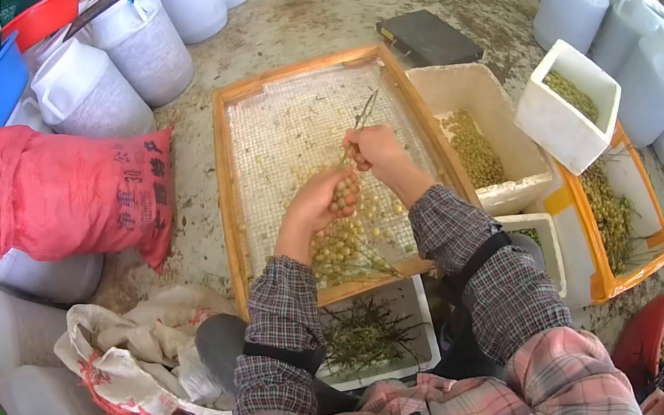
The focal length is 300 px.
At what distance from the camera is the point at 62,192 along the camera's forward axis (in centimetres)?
60.6

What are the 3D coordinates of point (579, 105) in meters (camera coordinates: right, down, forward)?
(0.755, -0.315, 0.655)

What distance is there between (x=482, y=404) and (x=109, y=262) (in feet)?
4.478

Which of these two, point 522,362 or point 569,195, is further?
point 569,195

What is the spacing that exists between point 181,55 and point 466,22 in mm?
1585

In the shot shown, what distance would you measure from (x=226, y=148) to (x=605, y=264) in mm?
972

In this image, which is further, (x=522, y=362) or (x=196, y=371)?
(x=196, y=371)

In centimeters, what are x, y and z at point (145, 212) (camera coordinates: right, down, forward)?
(-59.7, 1.2, 84.2)

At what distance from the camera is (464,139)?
3.377 feet

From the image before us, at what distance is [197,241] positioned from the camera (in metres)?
1.026

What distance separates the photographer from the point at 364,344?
69.0cm

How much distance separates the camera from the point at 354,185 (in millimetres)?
452

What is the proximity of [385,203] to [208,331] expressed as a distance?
39.7 centimetres

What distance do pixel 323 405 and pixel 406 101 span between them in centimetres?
67.2

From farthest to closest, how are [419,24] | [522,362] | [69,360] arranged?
[419,24]
[69,360]
[522,362]

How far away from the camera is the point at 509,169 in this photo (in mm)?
929

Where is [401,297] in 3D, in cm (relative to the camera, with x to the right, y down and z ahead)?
(20.2, 25.9, 84.3)

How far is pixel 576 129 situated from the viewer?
54.7 centimetres

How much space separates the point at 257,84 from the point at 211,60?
97.5 centimetres

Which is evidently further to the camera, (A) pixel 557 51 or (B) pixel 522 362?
(A) pixel 557 51

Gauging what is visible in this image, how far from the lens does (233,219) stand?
1.850 ft

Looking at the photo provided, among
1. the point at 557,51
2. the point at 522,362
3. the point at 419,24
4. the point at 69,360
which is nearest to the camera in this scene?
the point at 522,362

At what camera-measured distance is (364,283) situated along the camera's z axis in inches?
19.05
